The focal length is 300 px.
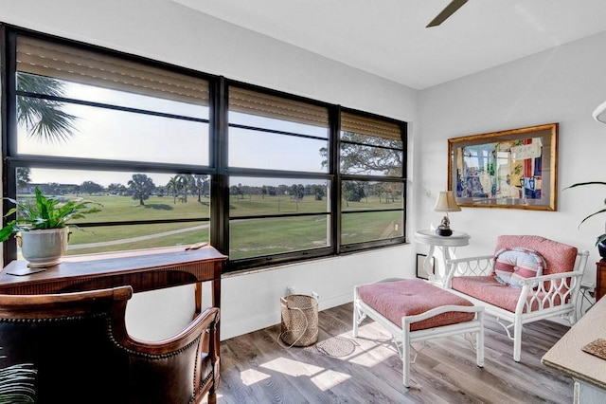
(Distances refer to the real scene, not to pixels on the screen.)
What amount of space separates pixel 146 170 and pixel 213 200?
0.57 meters

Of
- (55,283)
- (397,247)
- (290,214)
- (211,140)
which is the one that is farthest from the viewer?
(397,247)

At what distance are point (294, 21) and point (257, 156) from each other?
1.19m

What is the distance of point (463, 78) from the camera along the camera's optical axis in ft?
11.8

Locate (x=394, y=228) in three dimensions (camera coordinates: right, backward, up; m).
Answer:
(1.25, -4.05, -0.36)

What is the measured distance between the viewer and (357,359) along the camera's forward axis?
2238mm

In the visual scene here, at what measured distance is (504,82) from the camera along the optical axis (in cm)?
325

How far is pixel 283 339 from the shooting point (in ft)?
8.23

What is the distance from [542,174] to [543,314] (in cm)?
140

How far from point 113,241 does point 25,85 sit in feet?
3.72

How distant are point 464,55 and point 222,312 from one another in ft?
11.3

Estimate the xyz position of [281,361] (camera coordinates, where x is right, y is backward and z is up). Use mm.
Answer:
(-159, -2217, -1191)

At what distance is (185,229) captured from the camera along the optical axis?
2457 millimetres

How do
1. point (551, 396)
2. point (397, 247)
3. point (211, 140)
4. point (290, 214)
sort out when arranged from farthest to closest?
point (397, 247), point (290, 214), point (211, 140), point (551, 396)

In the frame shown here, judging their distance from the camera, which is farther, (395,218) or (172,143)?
(395,218)

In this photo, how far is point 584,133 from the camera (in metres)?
2.74

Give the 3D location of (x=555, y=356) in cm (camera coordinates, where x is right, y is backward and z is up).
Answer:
(86, -101, -52)

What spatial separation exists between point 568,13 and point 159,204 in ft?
11.7

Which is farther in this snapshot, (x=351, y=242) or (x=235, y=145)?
(x=351, y=242)

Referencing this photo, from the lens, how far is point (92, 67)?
2074 mm

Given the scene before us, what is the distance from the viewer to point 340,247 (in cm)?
342

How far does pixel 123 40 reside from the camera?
81.9 inches

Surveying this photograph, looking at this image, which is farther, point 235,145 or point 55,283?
point 235,145
